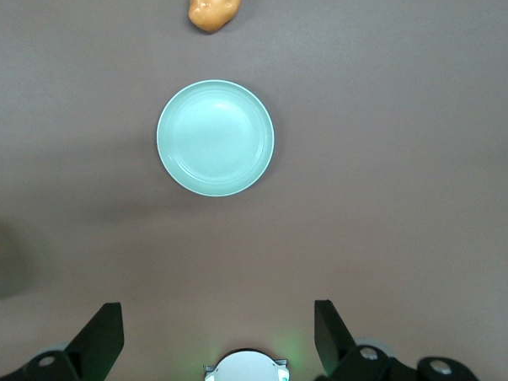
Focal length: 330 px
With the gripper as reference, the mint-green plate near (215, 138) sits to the left.
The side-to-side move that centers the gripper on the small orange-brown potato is 3.2 cm left.
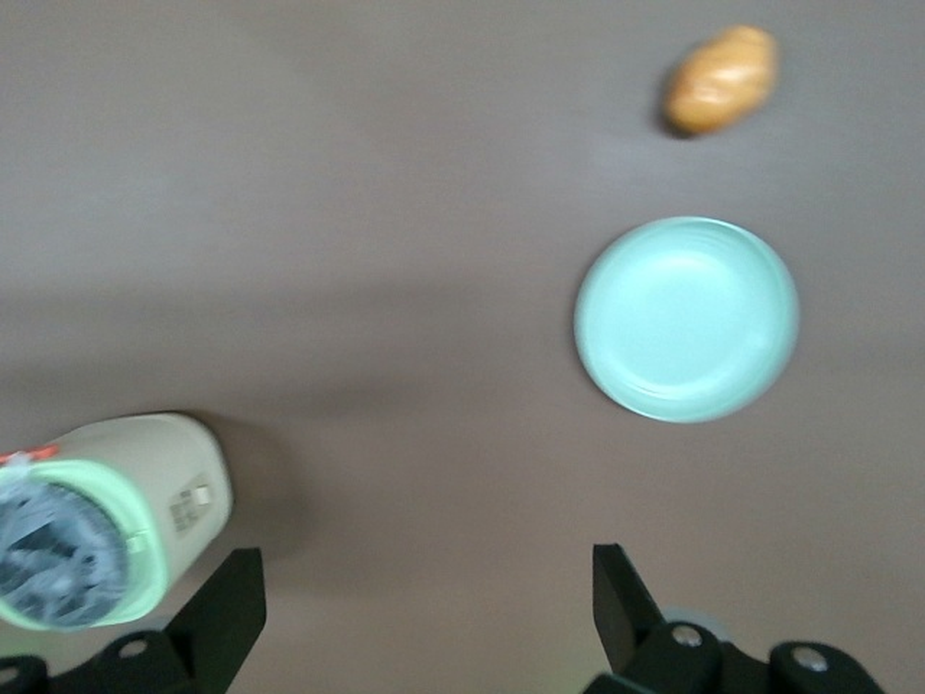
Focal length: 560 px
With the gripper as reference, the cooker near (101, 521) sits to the left.
